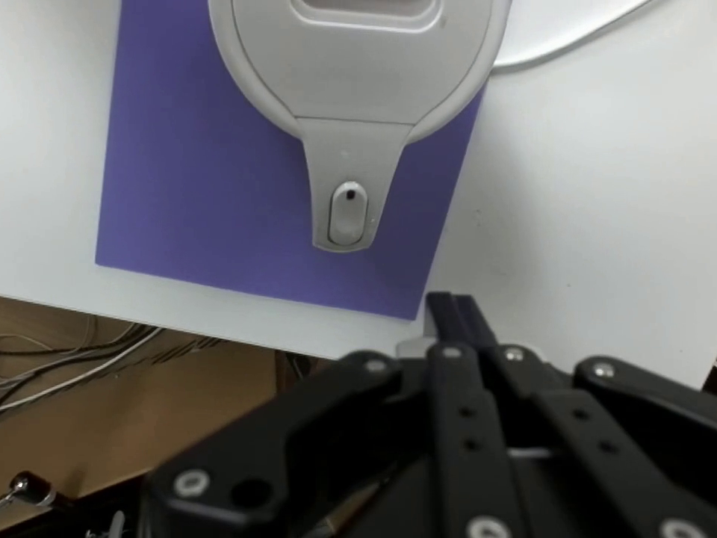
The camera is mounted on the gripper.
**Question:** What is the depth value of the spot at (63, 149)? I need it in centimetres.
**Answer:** Approx. 39.0 centimetres.

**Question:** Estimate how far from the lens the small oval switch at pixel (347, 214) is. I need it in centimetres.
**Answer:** Approx. 25.2 centimetres.

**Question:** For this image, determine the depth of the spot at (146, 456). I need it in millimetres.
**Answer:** Approx. 777 millimetres.

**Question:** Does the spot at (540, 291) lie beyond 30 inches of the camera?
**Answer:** No.

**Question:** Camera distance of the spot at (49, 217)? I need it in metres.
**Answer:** Approx. 0.404 metres.

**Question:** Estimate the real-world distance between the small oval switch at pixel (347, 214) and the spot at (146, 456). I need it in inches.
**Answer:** Approx. 26.4 inches.

